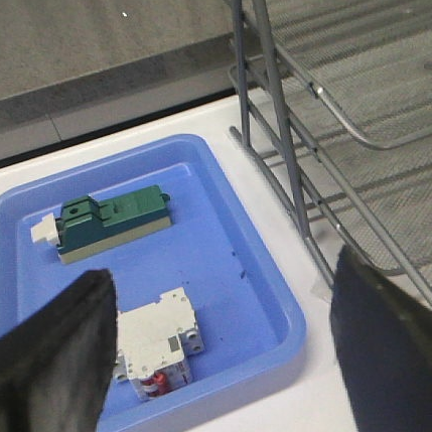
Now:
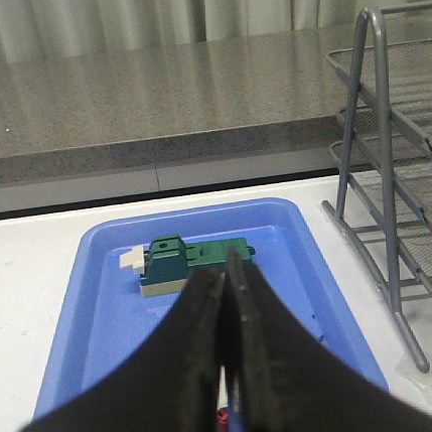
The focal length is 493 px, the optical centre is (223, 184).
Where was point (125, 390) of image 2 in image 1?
on the gripper
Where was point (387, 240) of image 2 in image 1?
[290, 172]
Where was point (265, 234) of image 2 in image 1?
[178, 172]
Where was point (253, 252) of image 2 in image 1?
[167, 198]
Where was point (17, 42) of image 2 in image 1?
out of view
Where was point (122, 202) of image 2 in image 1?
[24, 160]
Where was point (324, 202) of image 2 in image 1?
[232, 128]
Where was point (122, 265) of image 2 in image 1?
[35, 239]
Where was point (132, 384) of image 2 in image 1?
on the gripper
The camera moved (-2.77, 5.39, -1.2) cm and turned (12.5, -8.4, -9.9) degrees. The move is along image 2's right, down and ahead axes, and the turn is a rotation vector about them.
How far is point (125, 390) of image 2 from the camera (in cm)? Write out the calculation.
In image 1: it moves with the camera, so can't triangulate
Depth by eye ≈ 6.8 cm
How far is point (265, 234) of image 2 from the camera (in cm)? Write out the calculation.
In image 1: (178, 172)
Lens distortion: small
With the camera's turn undone = (178, 172) rotated by (-12.5, 8.4, 9.9) degrees = (244, 279)
Shift in y = 279 - 234 = 45 px
Pixels from centre = 279 - 184 = 95 px
Depth = (focal length · move down - pixels from centre · move ahead) / shift = (493 · 5.39 - 95 · (-1.2)) / 45 = (2657.27 - (-114)) / 45 = 2771.27 / 45 = 61.6 cm
